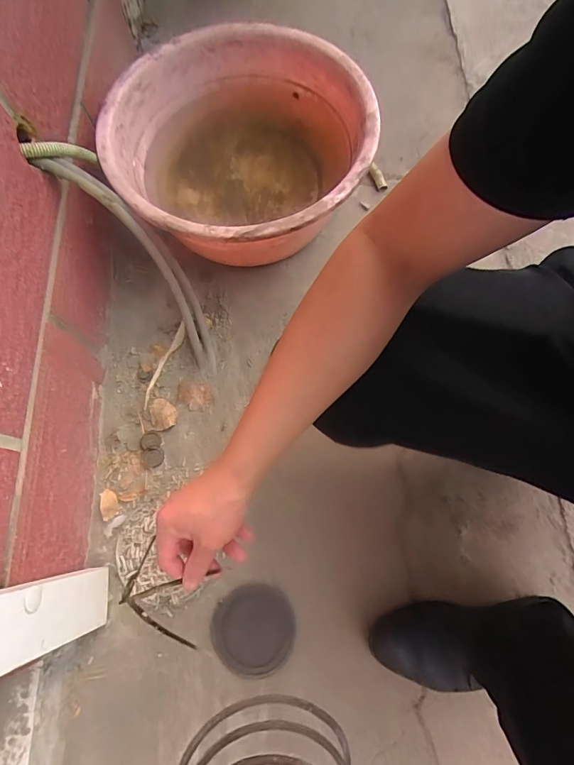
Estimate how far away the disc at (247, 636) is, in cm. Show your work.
Edge pixels: (253, 582), (253, 678)
True size ≈ 14.5 cm
Apparent size = 678 − 582 = 96 px
Focal length ≈ 410 px
Distance from the camera = focal length × true size ÷ apparent size = 410 × 14.5 ÷ 96 = 61.9 cm
